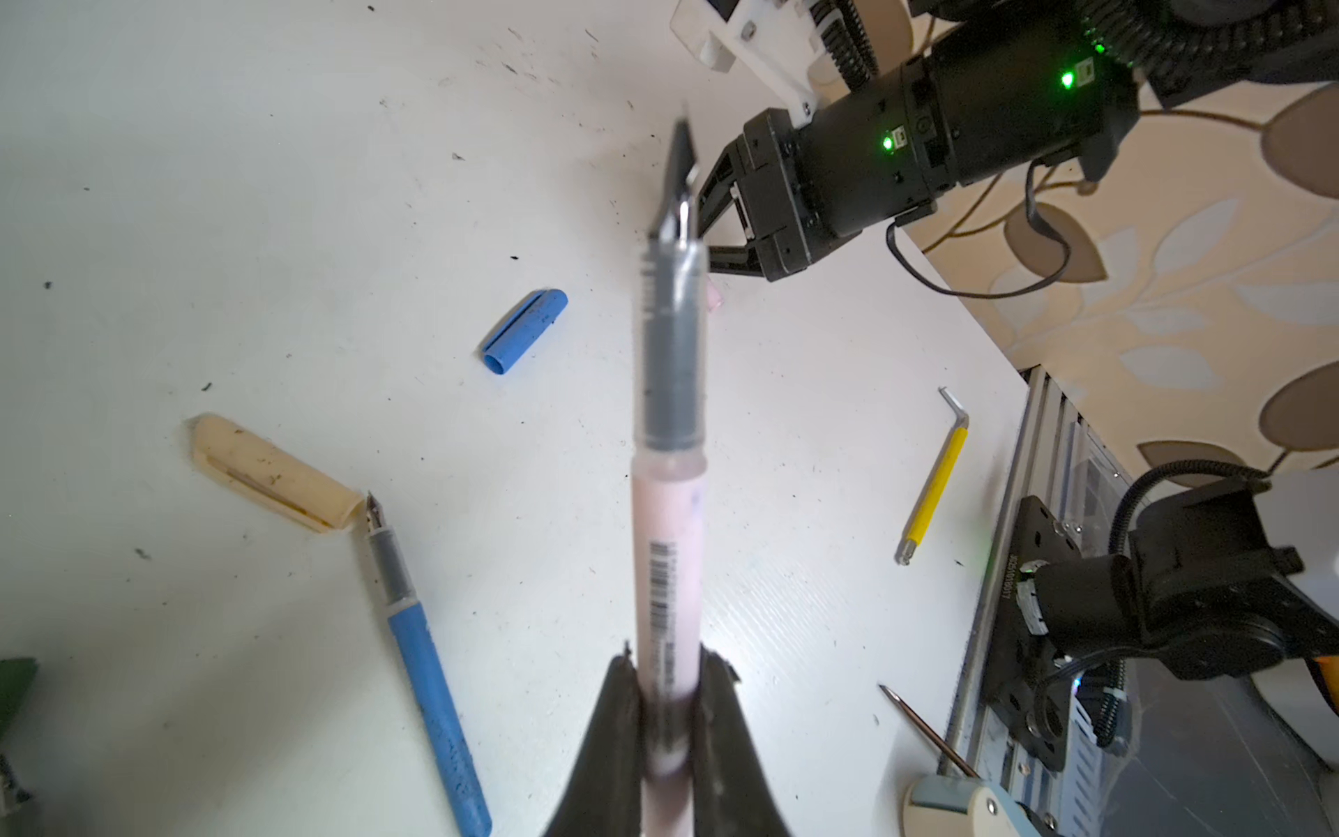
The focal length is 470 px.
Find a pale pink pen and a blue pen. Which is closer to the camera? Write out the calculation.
Pale pink pen: pixel (671, 300), depth ≈ 6.2 cm
Blue pen: pixel (406, 617), depth ≈ 17.3 cm
Depths: 6.2 < 17.3
Closer: pale pink pen
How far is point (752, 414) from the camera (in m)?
0.306
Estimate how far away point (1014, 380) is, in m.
0.507
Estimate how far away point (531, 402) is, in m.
0.237
